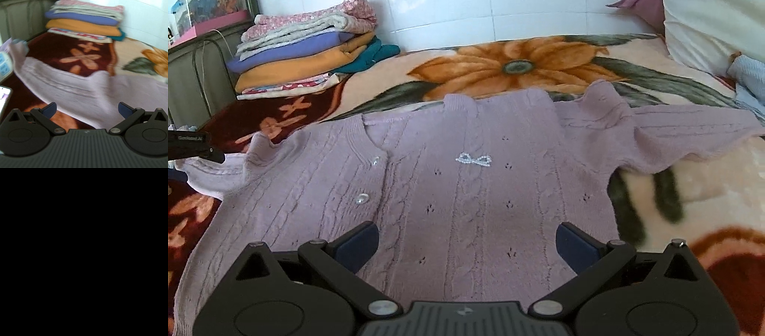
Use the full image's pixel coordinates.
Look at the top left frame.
How far away from the viewer does pixel (69, 9) sit (centimetres)?
=> Roughly 43.7 centimeters
Depth estimate for pixel (11, 55), please. (in centimetres)
=> Roughly 25.4 centimeters
What's the distance between pixel (118, 141) and pixel (36, 98) (centimetres)?
=> Roughly 21.9 centimeters
How much extra depth does pixel (49, 82) have over pixel (36, 98) (centimetres)?
=> Roughly 4.1 centimeters
How far into the scene is pixel (118, 141), counting from the camera (centimetres)?
=> Roughly 4.9 centimeters
Find the distance between pixel (50, 61) and the camera. (in centimetres)
=> Roughly 33.1 centimeters
Estimate the distance between the camera and pixel (154, 71). (in centimetres)
=> Roughly 37.6 centimeters
